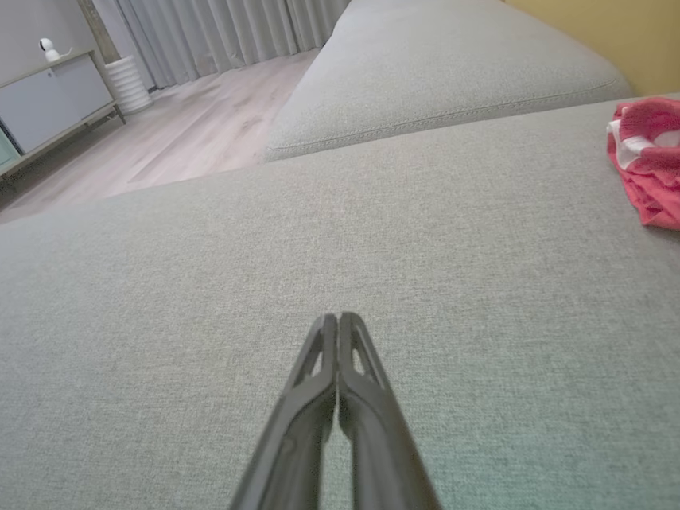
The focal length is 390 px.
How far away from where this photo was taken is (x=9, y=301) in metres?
0.319

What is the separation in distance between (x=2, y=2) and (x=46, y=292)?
10.321 feet

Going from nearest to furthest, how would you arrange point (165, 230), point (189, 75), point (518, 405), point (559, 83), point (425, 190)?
point (518, 405) < point (425, 190) < point (165, 230) < point (559, 83) < point (189, 75)

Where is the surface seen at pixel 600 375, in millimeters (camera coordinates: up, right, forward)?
(-50, 108, 158)

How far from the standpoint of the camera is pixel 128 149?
2.233 m

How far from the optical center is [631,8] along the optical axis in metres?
0.567

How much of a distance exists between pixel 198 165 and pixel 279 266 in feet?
5.263

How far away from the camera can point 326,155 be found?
419mm

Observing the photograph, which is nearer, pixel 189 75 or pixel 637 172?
pixel 637 172

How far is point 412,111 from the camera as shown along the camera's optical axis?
0.581 m

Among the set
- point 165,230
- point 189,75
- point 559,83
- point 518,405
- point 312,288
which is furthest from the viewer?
point 189,75

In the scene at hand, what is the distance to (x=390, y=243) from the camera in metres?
0.252

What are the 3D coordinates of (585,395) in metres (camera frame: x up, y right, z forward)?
(-0.057, 0.099, 0.153)

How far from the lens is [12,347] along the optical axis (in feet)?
0.868

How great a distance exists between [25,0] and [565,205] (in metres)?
3.525

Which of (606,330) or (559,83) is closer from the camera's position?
(606,330)

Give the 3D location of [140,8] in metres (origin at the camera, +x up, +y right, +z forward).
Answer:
(2.078, -1.685, 3.421)

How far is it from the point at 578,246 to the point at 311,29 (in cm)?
367.7

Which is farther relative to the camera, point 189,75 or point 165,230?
point 189,75

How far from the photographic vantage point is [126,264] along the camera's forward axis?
12.33 inches

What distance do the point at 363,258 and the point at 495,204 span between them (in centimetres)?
9.6

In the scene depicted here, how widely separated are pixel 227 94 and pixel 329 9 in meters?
1.208

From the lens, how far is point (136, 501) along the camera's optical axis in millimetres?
162
